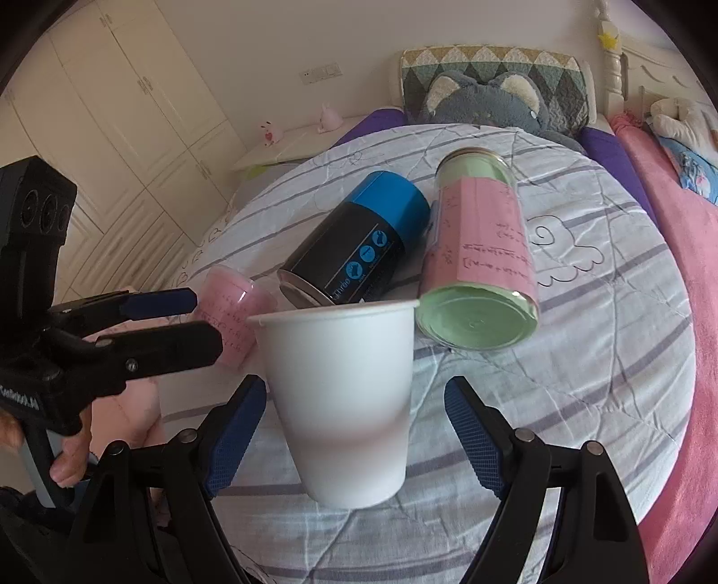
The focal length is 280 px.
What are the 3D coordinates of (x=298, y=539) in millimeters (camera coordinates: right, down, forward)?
(-32, 135, 118)

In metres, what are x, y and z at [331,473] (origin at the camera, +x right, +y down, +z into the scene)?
(-0.009, 0.066, 0.097)

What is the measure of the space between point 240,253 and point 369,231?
194mm

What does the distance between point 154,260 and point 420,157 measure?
5.914 ft

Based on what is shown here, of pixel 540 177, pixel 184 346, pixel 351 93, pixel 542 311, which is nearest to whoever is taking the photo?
pixel 184 346

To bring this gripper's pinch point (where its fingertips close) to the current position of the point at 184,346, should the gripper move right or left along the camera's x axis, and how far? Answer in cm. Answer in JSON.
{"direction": "left", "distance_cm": 6.6}

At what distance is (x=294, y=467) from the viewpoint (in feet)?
0.482

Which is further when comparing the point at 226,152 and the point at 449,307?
the point at 226,152

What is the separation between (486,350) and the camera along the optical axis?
0.487ft

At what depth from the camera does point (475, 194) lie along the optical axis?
13.8 cm

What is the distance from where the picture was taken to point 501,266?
0.362ft

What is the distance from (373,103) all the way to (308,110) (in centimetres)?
41.5

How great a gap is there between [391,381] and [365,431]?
2.1 centimetres

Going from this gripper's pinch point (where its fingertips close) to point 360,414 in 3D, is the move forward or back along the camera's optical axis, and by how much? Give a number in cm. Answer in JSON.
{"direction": "back", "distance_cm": 3.9}

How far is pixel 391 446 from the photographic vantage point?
0.329 ft

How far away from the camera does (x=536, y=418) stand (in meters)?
0.116

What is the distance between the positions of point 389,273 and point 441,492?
0.136 metres

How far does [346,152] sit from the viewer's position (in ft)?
1.189

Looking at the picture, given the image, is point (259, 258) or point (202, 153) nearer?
point (259, 258)

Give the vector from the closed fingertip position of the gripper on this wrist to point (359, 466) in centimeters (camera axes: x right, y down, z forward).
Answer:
(0.1, 2.5, -3.3)

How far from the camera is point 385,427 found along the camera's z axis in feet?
0.314

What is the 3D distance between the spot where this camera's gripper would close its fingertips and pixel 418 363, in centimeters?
5.0

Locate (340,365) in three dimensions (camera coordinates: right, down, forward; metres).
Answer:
(-0.004, 0.018, 0.085)

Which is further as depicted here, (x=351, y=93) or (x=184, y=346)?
(x=351, y=93)

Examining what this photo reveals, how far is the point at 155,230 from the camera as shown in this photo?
139.8 cm

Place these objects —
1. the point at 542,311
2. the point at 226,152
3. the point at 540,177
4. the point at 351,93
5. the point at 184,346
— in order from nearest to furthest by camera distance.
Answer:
the point at 184,346, the point at 542,311, the point at 540,177, the point at 351,93, the point at 226,152

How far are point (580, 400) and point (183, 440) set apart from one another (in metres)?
0.183
